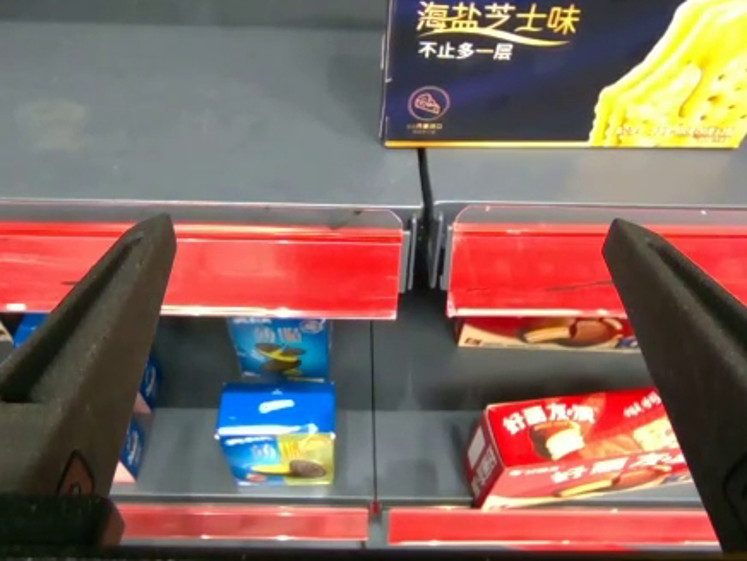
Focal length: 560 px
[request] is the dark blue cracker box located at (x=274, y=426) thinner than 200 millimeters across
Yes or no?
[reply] Yes
